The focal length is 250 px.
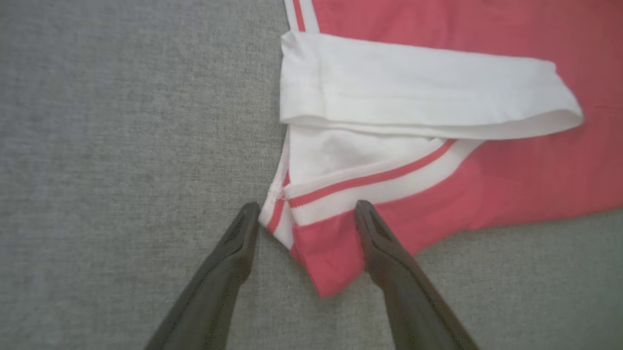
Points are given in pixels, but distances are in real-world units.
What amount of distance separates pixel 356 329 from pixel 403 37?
0.146m

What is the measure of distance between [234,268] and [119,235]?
0.149 ft

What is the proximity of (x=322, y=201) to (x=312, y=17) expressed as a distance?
92 mm

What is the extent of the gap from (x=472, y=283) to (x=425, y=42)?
132mm

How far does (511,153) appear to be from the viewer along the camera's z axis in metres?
0.137

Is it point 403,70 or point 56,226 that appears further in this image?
point 403,70

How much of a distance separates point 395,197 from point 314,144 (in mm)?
43

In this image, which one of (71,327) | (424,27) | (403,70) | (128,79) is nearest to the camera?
(71,327)

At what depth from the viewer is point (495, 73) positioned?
12.1 cm

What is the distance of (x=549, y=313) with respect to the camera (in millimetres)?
144

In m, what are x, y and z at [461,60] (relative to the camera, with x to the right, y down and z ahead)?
(0.073, -0.056, 0.124)

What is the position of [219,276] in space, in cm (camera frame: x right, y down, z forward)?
(-2.6, 2.9, 6.8)

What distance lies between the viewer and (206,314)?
0.193 ft

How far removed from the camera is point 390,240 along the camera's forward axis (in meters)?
0.083

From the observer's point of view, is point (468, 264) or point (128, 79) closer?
point (128, 79)

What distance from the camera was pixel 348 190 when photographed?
0.346 ft

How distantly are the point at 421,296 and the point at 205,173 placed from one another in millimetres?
84

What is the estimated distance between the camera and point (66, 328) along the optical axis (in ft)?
0.240

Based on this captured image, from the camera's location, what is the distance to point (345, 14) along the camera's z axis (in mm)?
130

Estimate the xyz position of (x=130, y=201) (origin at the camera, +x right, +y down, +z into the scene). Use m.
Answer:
(-0.065, 0.009, 0.086)

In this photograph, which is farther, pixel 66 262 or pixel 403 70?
pixel 403 70

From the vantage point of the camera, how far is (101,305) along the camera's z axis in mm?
77

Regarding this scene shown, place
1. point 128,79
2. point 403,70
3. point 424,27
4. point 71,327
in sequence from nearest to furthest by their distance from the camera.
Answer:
point 71,327, point 128,79, point 403,70, point 424,27
